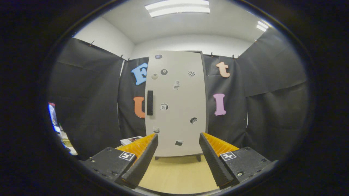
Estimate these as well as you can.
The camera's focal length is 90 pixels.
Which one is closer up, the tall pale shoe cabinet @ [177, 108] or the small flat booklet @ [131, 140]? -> tall pale shoe cabinet
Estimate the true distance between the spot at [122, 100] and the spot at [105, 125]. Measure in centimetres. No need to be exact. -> 48
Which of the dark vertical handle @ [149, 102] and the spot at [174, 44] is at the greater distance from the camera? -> spot at [174, 44]
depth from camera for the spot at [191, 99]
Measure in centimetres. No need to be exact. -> 50
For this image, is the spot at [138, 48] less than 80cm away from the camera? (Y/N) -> N.
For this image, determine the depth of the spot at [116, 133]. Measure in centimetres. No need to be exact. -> 97
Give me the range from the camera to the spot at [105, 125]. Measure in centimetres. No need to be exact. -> 84
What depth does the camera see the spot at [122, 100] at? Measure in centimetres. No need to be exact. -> 111
